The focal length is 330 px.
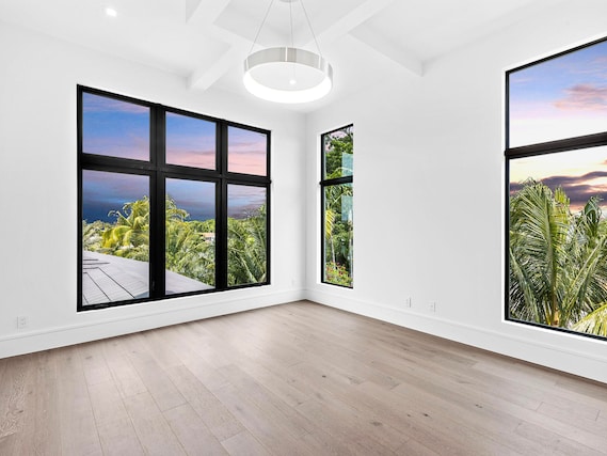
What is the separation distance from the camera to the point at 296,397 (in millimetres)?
2438

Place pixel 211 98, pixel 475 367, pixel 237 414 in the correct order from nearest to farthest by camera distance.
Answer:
pixel 237 414 < pixel 475 367 < pixel 211 98

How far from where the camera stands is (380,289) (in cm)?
447

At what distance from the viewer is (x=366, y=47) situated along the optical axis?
137 inches

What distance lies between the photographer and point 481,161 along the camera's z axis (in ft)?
11.3

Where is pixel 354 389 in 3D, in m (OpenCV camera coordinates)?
(0.40, 1.27, 2.56)

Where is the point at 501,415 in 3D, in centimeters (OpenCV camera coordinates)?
(134, 127, 220)

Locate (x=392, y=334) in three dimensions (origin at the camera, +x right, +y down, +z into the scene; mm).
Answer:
(1048, 1260, 3850)

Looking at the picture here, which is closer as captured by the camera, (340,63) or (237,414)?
(237,414)

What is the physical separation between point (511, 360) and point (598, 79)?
265 centimetres

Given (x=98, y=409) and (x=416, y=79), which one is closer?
(x=98, y=409)

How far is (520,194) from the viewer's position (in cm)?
331

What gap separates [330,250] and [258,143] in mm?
2105

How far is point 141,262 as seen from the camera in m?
4.09

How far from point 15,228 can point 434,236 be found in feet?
14.5

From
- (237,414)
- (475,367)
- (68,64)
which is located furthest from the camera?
(68,64)

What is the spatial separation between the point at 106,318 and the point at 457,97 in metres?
4.68

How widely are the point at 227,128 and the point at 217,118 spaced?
22cm

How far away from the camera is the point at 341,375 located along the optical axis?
281 cm

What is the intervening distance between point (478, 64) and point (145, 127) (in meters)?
3.94

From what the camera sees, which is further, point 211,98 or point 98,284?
point 211,98

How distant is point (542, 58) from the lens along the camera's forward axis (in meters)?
3.09

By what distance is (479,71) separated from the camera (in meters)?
3.47
